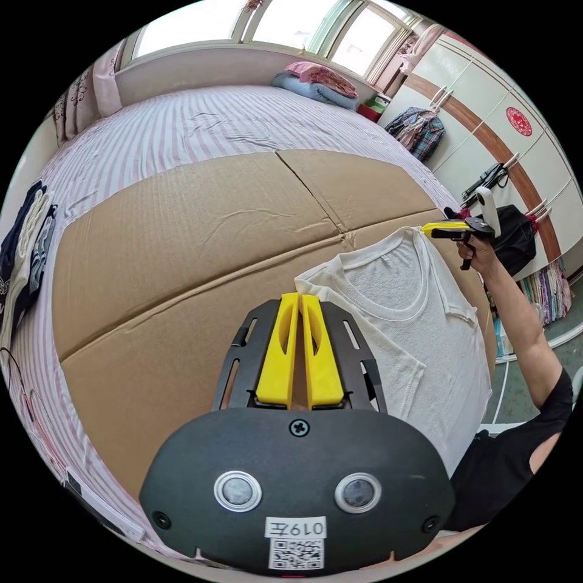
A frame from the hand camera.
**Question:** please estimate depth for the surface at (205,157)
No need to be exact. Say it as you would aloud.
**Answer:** thirty-three centimetres

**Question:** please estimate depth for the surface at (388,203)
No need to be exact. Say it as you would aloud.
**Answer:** forty-three centimetres

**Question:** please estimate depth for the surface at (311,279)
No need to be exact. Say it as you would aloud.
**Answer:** twenty-five centimetres

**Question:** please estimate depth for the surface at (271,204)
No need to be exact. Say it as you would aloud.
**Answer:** twenty-nine centimetres

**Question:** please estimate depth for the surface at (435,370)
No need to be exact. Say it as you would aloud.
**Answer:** twenty-eight centimetres

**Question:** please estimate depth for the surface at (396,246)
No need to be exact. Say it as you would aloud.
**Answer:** thirty-six centimetres

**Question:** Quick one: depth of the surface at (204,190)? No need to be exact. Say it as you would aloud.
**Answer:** twenty-six centimetres

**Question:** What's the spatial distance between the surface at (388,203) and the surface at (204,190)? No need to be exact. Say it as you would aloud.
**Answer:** fifty centimetres

